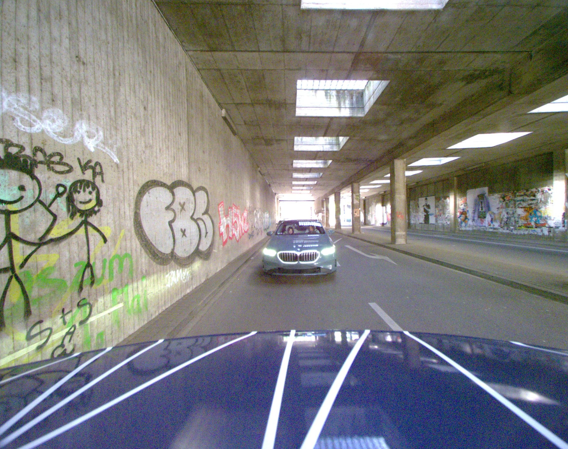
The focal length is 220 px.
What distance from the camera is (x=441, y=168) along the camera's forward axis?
15.1m

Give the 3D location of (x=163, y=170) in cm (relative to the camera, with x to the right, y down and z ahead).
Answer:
(-203, -91, 378)

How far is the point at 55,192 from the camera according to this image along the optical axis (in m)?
2.09

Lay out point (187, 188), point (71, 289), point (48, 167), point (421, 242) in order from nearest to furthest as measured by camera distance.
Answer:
point (48, 167) → point (71, 289) → point (187, 188) → point (421, 242)

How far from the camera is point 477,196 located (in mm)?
15093

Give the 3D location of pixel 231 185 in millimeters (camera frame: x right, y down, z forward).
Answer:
(-1896, -1421, 8026)

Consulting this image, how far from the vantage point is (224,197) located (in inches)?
284

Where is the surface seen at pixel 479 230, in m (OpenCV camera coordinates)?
(13.92, 0.41, 15.02)

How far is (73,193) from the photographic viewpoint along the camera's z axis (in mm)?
2253

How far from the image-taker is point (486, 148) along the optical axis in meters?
10.6

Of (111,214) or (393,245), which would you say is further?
(393,245)

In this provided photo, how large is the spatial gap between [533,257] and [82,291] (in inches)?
483

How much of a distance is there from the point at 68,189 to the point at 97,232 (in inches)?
21.1

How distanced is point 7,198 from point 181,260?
2.66 metres

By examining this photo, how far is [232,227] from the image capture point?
8.03 metres

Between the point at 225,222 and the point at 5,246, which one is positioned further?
the point at 225,222

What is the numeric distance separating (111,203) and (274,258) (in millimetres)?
3279

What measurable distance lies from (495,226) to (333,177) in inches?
444

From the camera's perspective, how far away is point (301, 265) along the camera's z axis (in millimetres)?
4942

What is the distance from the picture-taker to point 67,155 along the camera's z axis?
2.19 metres

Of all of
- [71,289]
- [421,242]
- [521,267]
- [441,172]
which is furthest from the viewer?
[441,172]

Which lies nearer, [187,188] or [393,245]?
[187,188]

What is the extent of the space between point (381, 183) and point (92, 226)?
23285mm
